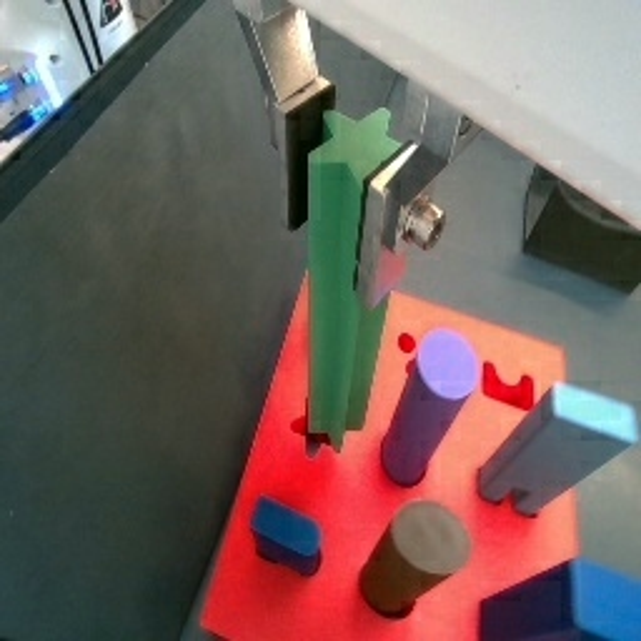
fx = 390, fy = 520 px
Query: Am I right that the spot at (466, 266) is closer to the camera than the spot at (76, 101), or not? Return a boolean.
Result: false
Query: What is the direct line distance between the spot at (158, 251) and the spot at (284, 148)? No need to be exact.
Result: ~19 centimeters
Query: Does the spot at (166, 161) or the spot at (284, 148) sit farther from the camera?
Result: My answer is the spot at (166, 161).
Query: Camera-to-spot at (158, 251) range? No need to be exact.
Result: About 29 centimeters.
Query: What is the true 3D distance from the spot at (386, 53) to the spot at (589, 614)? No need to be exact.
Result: 18 centimeters
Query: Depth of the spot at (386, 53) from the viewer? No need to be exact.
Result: I'd estimate 8 centimeters.
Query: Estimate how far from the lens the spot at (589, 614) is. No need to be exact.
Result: Roughly 16 centimeters from the viewpoint.
